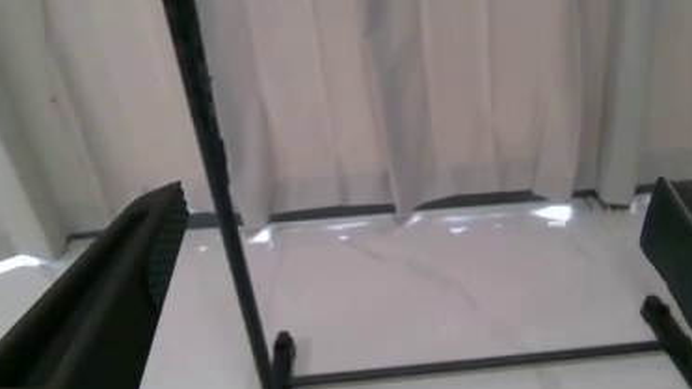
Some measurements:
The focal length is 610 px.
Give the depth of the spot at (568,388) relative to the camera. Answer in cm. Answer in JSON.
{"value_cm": 100.5}
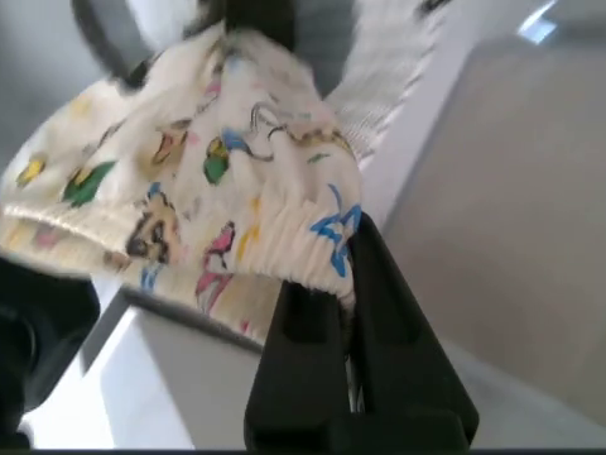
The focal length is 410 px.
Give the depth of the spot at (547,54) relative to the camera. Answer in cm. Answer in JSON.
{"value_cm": 104.5}
